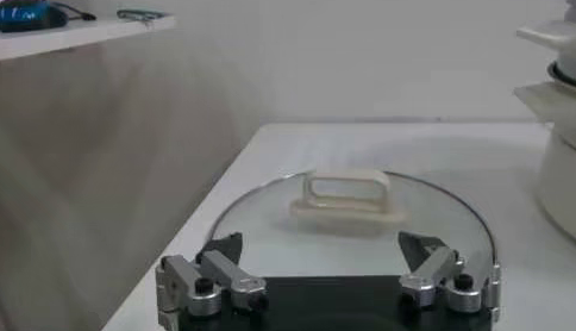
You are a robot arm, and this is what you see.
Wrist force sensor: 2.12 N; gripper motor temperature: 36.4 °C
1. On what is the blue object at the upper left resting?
On a white shelf
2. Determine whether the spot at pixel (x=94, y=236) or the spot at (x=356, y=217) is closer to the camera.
spot at (x=356, y=217)
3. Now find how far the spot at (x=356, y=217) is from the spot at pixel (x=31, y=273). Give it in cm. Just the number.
104.4
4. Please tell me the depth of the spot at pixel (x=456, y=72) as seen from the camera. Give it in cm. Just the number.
66.0
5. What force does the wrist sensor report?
2.12 N
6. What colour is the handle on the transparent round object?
Cream or off-white
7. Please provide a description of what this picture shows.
A two-fingered robotic gripper is positioned before a clear, round lid with a pale handle on a white surface, with part of some white cookware at the right and a shelf holding a blue item at the upper left.
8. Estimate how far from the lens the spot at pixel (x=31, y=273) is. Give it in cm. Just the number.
107.3
